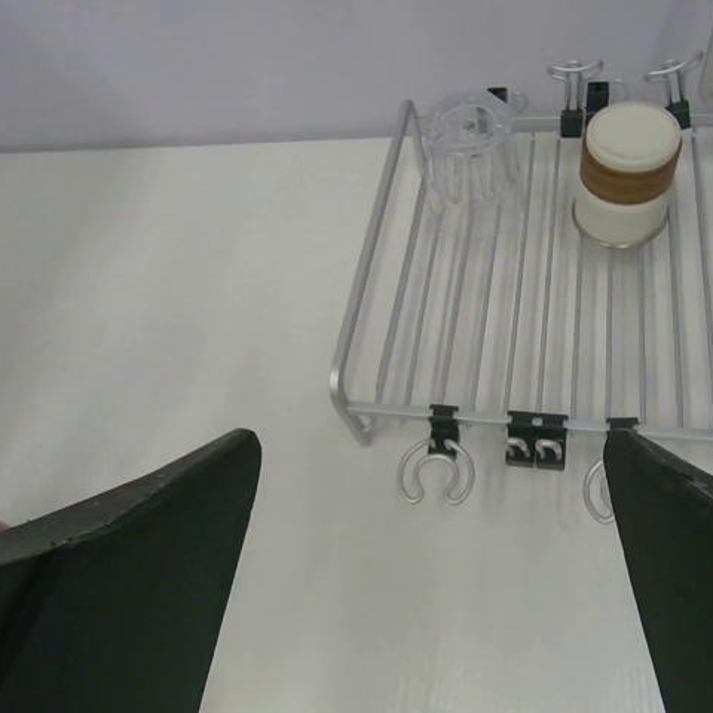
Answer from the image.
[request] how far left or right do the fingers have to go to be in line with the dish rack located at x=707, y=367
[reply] Right: 20.8 centimeters
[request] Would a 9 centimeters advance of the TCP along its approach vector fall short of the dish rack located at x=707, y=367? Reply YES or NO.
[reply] YES
